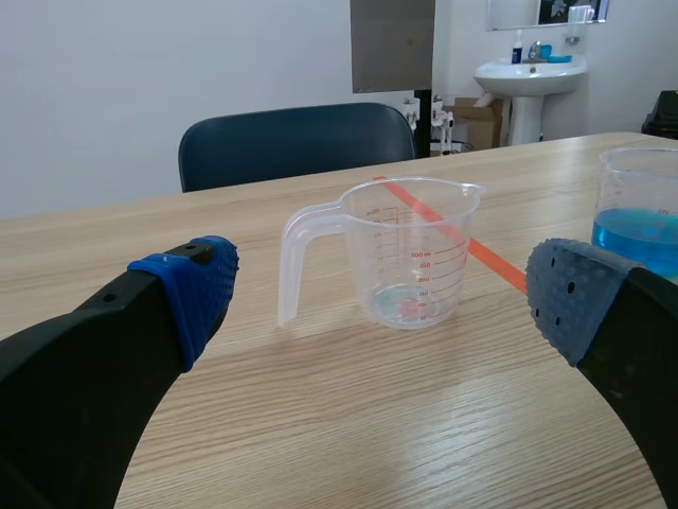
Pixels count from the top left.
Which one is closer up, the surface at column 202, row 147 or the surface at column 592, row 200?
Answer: surface at column 592, row 200
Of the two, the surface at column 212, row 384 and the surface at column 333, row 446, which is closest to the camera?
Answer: surface at column 333, row 446
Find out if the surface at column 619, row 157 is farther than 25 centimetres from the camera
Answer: yes
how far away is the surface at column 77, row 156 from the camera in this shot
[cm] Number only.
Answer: 131
